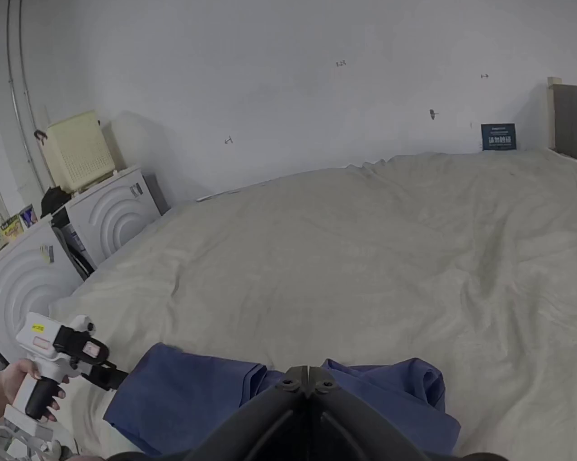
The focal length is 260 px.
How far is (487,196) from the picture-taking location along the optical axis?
490 mm

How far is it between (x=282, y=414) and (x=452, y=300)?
31.4 centimetres

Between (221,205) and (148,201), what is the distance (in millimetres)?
667

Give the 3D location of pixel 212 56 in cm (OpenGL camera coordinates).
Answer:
(-38.9, 87.2, -106.9)

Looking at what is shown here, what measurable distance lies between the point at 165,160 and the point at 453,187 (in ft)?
4.971

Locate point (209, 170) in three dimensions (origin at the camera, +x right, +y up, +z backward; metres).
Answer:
(-0.448, 0.344, -1.398)

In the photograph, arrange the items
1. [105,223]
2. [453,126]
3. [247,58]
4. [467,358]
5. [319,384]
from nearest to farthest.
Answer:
[319,384], [467,358], [453,126], [247,58], [105,223]

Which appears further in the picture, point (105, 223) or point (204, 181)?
point (204, 181)

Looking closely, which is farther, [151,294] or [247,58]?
[247,58]

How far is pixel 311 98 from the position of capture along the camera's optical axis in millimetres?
1052

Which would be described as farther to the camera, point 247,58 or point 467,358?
point 247,58

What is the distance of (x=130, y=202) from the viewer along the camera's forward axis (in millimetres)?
1298

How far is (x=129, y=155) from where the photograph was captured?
5.013 feet

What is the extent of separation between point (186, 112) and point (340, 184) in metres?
0.982

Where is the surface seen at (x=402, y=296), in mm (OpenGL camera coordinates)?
(162, -92, -331)

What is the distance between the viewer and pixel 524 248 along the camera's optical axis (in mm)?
310

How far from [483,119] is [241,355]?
1.223m

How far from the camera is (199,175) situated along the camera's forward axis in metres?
1.432

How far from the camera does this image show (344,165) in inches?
45.29

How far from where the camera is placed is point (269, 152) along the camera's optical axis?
123.9 centimetres

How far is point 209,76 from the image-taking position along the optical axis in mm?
1130

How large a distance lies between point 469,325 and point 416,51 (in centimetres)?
106.6

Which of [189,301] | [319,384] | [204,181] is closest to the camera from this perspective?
[319,384]
